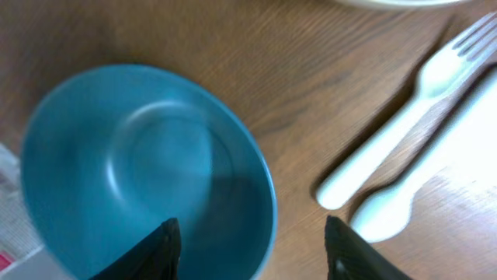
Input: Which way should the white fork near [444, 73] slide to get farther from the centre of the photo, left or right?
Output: Right.
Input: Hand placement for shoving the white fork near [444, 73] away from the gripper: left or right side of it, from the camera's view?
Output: Left.
